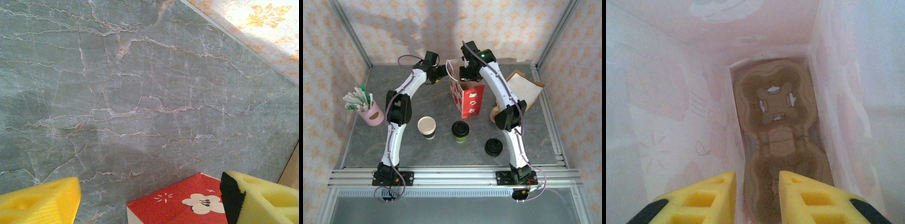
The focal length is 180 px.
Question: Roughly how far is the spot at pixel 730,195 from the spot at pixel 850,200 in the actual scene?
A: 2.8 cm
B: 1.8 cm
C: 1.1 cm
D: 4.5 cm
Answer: D: 4.5 cm

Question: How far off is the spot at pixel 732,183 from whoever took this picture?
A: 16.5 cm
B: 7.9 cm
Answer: B: 7.9 cm

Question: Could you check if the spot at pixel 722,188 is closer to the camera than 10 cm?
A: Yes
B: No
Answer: A: Yes

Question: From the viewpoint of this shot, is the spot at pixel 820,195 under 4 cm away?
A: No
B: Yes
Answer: A: No

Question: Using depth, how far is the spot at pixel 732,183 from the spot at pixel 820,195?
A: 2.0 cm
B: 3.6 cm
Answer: B: 3.6 cm

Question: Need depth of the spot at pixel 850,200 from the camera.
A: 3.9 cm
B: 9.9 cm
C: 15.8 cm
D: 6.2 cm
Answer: D: 6.2 cm

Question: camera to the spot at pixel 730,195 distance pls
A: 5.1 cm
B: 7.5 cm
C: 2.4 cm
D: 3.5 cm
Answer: B: 7.5 cm

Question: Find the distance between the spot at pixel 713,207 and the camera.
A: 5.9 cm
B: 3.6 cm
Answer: A: 5.9 cm

